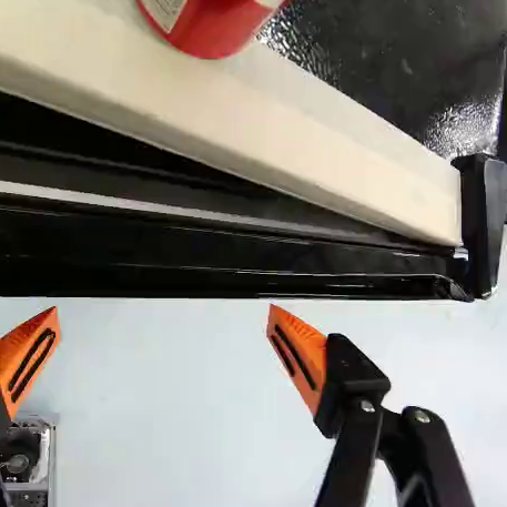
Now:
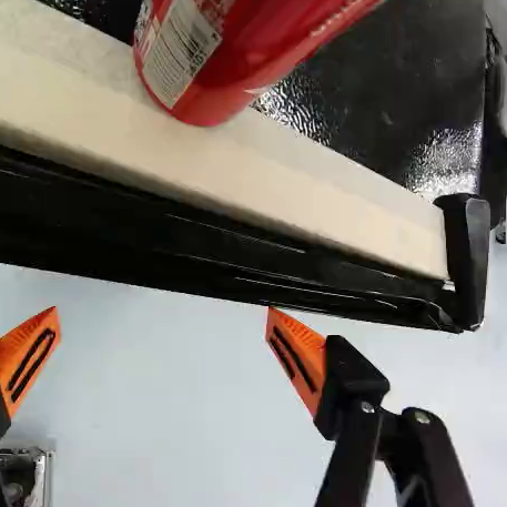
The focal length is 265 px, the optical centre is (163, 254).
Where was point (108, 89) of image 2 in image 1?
[95, 9]
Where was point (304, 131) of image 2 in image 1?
[318, 73]
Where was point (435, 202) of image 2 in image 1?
[452, 162]
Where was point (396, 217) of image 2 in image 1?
[413, 177]
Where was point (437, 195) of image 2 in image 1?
[455, 156]
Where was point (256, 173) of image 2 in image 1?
[265, 118]
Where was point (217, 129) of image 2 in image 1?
[222, 62]
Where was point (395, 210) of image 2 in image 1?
[412, 168]
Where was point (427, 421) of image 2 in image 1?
on the gripper
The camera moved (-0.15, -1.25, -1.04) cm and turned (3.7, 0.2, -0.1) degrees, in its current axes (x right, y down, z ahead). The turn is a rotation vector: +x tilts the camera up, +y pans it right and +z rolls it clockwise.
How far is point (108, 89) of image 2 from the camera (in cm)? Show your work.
In image 1: (95, 9)
Lens distortion: small
With the camera's turn undone = (95, 9) rotated by (-3.7, -0.2, 0.1) degrees = (98, 39)
Shift in y = 39 - 89 = -50 px
Pixels from centre = 39 - 254 = -215 px
Depth = (focal length × move down - pixels from centre × move ahead) / shift = (265 × (-1.25) - (-215) × (-1.04)) / (-50) = (-331.25 - 223.6) / (-50) = -554.85 / (-50) = 11.1 cm
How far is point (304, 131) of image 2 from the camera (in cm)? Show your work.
In image 1: (318, 73)
Lens distortion: small
With the camera's turn undone = (318, 73) rotated by (-3.7, -0.2, 0.1) degrees = (311, 98)
Shift in y = 98 - 131 = -33 px
Pixels from centre = 98 - 254 = -156 px
Depth = (focal length × move down - pixels from centre × move ahead) / shift = (265 × (-1.25) - (-156) × (-1.04)) / (-33) = (-331.25 - 162.24) / (-33) = -493.49 / (-33) = 15.0 cm
